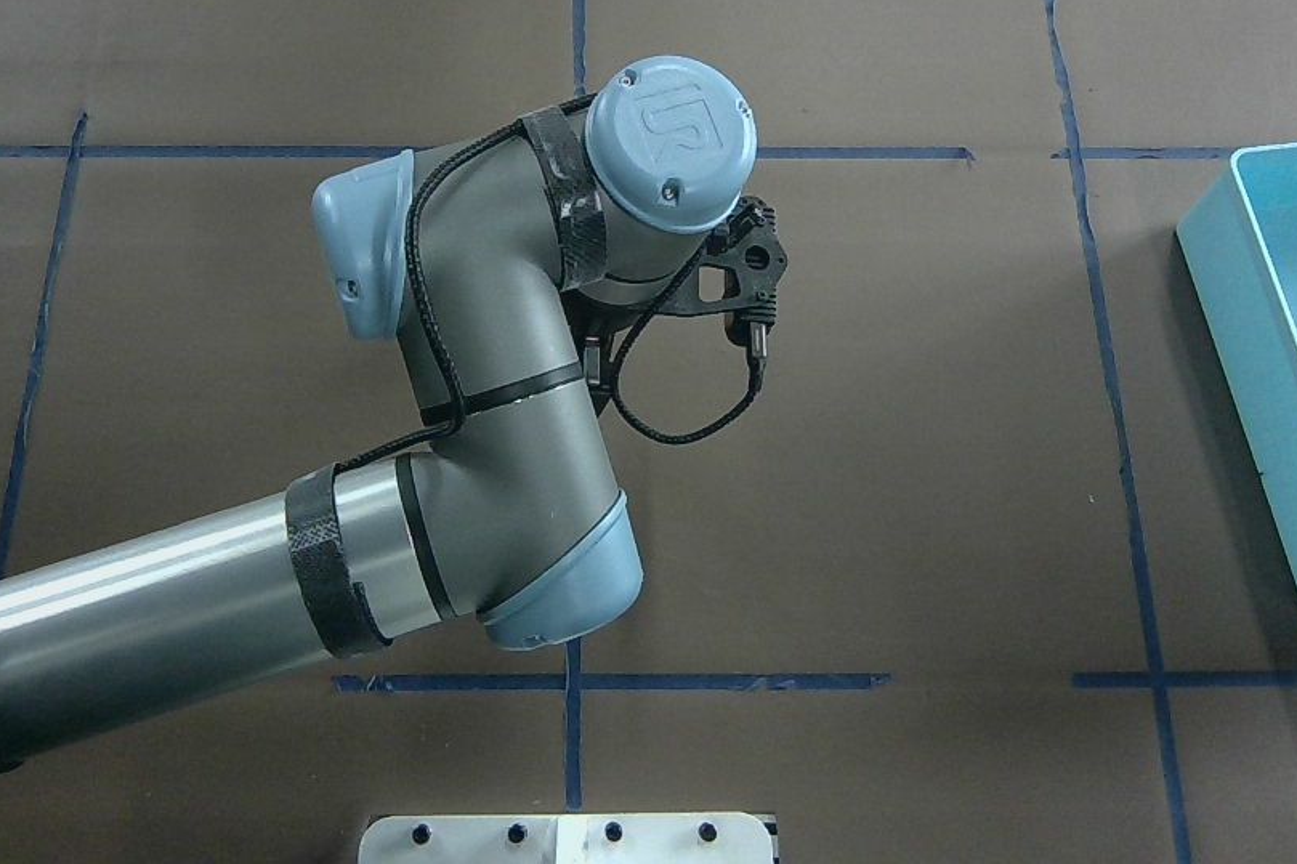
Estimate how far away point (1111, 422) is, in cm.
82.3
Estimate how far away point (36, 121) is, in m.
0.90
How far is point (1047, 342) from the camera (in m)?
0.85
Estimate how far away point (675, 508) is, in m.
0.80
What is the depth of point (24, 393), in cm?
82.3
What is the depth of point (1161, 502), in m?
0.80
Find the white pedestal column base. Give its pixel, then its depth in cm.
(662, 837), 71.0 cm
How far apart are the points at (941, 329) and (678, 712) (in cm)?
34.2
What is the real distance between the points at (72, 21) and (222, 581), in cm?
65.5
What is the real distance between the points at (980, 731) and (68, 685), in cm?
57.2
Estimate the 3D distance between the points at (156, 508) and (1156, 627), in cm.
70.2
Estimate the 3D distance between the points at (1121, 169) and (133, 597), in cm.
78.1
